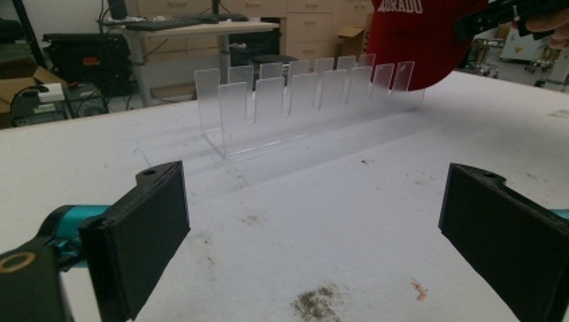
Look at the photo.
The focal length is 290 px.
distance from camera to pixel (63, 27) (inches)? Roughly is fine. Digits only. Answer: 97
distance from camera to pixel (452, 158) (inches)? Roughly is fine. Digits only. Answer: 11
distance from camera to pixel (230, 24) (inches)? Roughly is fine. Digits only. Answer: 64
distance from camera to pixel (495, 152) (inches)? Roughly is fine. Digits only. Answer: 12
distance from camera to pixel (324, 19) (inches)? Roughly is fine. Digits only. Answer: 117
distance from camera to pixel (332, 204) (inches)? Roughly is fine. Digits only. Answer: 9
